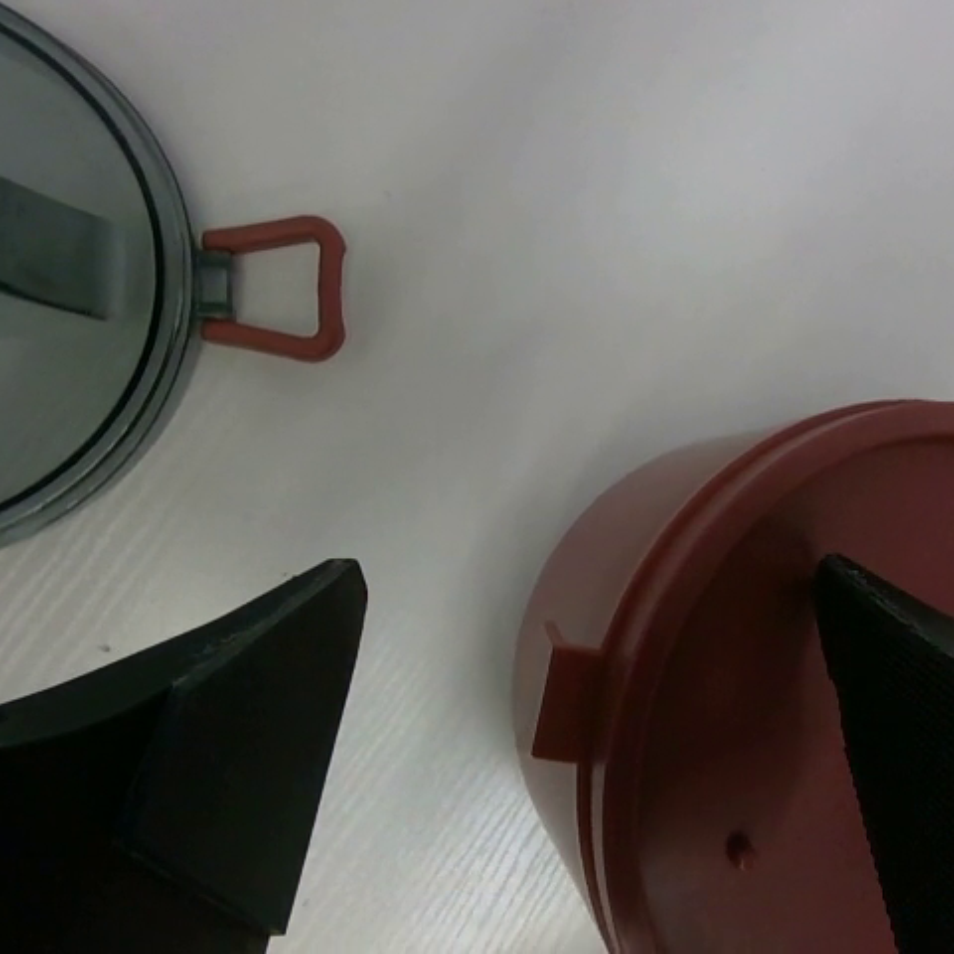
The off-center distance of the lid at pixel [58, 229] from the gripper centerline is 11.9 centimeters to the left.
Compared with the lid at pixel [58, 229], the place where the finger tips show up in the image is lower.
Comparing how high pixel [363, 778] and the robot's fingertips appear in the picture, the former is lower.
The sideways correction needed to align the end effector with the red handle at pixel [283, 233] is 7.9 centimeters to the left.
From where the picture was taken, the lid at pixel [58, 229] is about 17.4 centimeters away.
